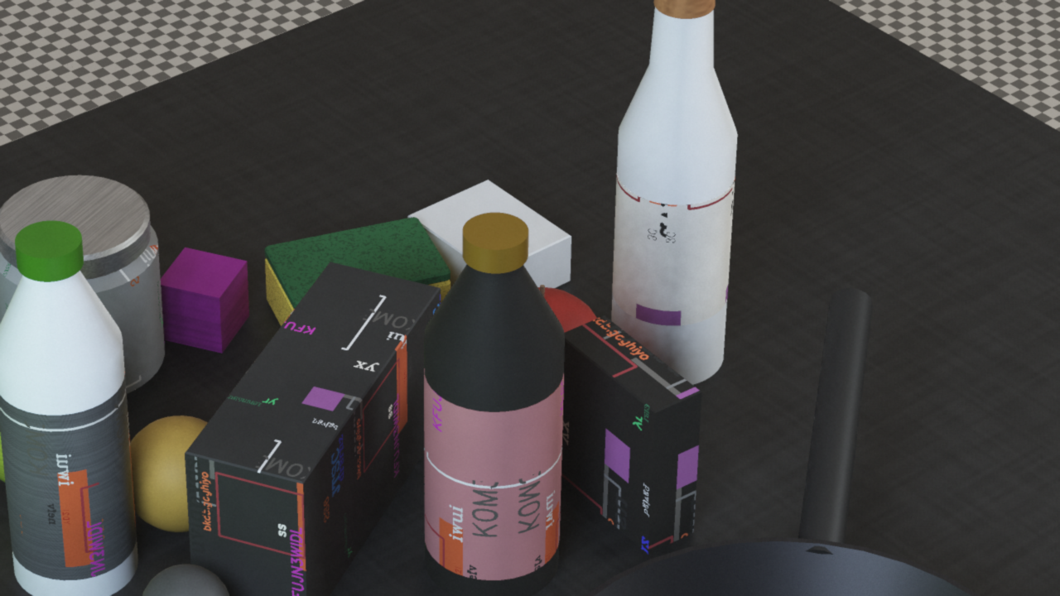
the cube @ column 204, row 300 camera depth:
1.70 m
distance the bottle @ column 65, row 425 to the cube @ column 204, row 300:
0.22 m
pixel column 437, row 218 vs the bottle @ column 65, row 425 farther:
pixel column 437, row 218
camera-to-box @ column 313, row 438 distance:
1.51 m
